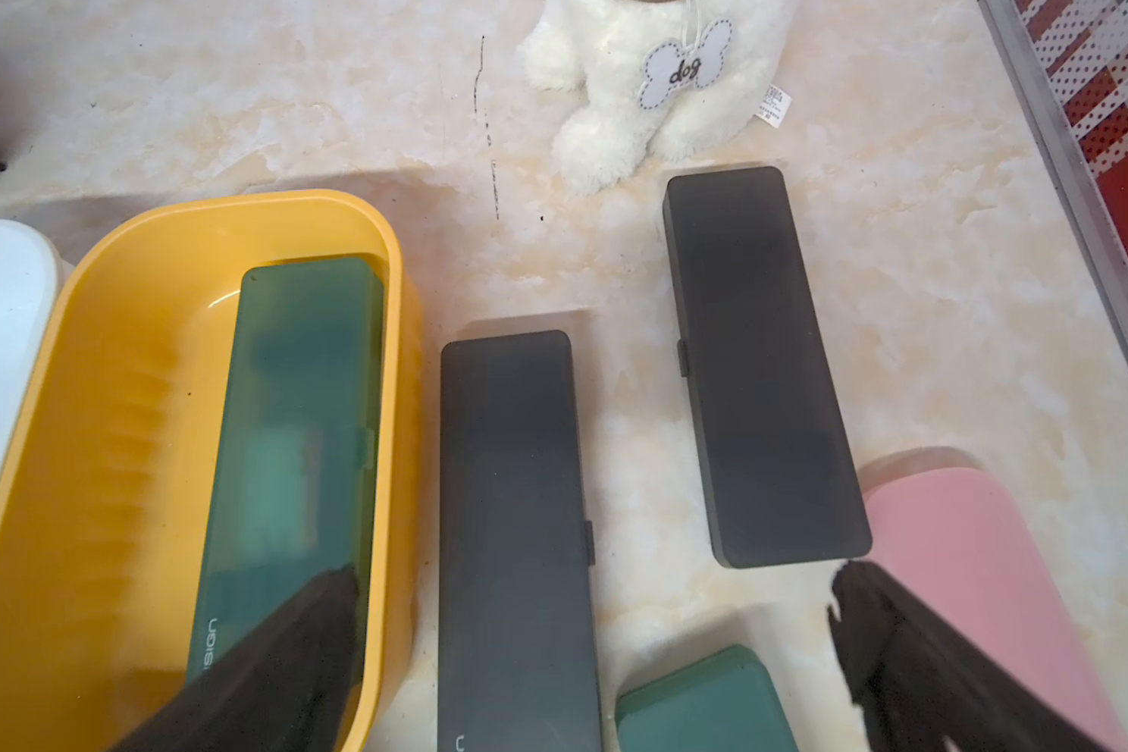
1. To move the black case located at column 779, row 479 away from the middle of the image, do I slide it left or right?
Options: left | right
right
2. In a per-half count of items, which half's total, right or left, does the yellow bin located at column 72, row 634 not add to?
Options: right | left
right
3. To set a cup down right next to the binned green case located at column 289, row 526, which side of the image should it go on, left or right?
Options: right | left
left
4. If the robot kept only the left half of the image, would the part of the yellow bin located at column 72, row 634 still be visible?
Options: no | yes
yes
